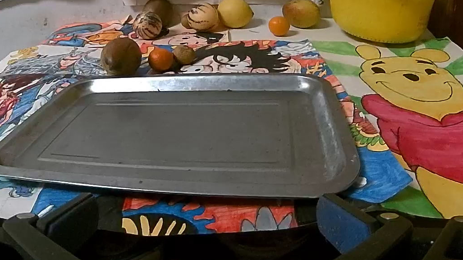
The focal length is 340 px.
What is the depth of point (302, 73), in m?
0.36
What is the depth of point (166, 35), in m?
0.59
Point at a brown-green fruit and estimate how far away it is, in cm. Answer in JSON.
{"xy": [121, 56], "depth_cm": 39.4}
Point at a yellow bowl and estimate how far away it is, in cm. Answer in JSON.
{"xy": [380, 16], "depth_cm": 44.0}
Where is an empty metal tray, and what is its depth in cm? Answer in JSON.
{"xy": [168, 183], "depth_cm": 22.0}
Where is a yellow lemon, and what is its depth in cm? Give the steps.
Location: (234, 12)
Endpoints: (221, 20), (248, 4)
Size in pixels = √((248 - 221)² + (20 - 4)²) = 31 px
Actual size ≈ 5.6 cm
Distance = focal length · actual size / size in pixels = 340 · 5.6 / 31 = 61.4 cm
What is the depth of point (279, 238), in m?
0.19
